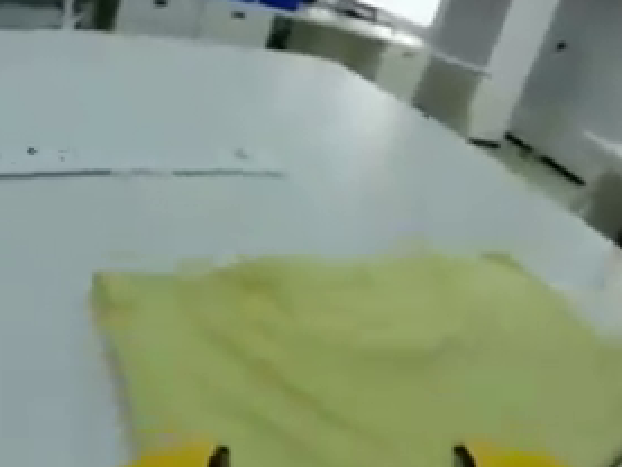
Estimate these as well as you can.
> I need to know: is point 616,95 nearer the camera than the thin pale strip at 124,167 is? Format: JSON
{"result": false}
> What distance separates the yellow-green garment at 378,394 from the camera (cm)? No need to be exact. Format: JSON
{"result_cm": 23}
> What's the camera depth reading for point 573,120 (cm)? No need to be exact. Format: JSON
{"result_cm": 409}
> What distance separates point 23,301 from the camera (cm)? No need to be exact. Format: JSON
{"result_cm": 22}
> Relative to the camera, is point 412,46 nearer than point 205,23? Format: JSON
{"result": false}
